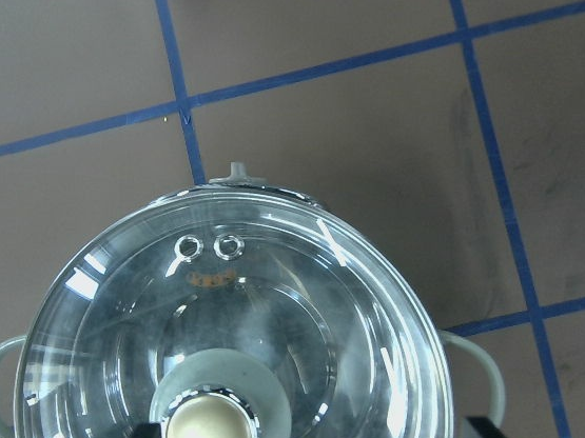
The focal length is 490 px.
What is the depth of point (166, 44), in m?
0.41
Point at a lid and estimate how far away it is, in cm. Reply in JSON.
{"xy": [234, 305], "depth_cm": 33.6}
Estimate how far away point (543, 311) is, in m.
0.39
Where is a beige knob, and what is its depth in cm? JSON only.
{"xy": [209, 437], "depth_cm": 20.8}
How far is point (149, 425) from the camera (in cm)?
13.9
